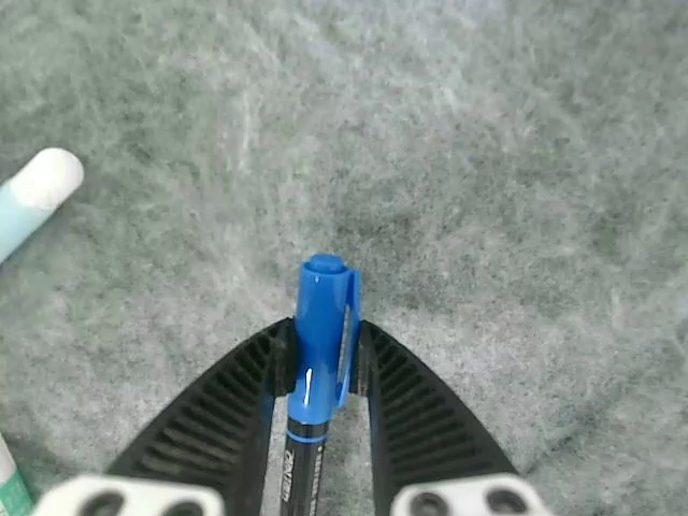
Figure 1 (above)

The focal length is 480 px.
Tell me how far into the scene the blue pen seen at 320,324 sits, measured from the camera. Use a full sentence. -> In this image, the depth of the blue pen seen at 320,324 is roughly 4.6 inches.
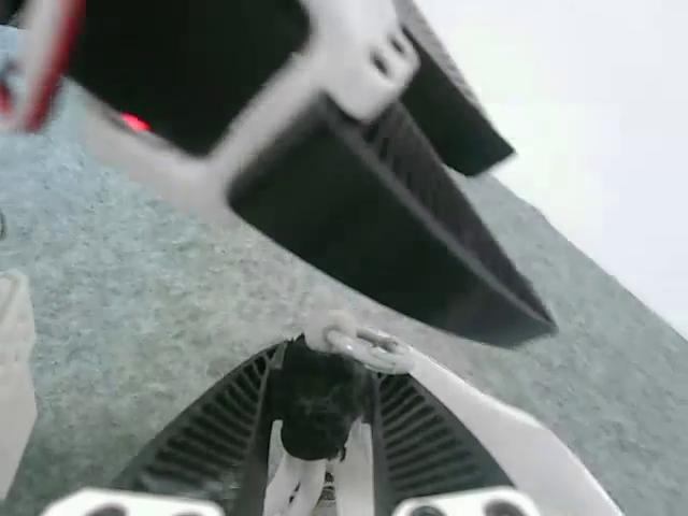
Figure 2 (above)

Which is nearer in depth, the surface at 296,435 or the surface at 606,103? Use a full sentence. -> From the camera's viewpoint, the closer of the surface at 296,435 and the surface at 606,103 is the surface at 296,435.
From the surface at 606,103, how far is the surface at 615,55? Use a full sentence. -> The estimated distance from the surface at 615,55 to the surface at 606,103 is 1.7 inches.
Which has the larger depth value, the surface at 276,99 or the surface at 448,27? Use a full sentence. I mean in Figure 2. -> Seen from the camera, of the surface at 276,99 and the surface at 448,27 the further one is the surface at 448,27.
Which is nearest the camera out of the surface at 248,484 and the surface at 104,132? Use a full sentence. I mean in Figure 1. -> Of the surface at 248,484 and the surface at 104,132, nearest the camera position is the surface at 248,484.
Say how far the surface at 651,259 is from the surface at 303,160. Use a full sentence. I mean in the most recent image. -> The distance of the surface at 651,259 from the surface at 303,160 is about 18.0 inches.
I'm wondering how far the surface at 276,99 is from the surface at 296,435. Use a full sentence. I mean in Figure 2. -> Going straight from the surface at 296,435 to the surface at 276,99 covers 3.2 inches.
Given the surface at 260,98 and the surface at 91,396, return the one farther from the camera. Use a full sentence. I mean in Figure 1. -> Out of the surface at 260,98 and the surface at 91,396, the one further from the camera is the surface at 91,396.
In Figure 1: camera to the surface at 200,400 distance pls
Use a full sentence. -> Relative to the camera, the surface at 200,400 sits at a depth of 3.9 inches.
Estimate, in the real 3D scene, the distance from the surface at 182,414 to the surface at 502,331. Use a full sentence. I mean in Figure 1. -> As the crow flies, the surface at 182,414 to the surface at 502,331 is 3.4 inches.
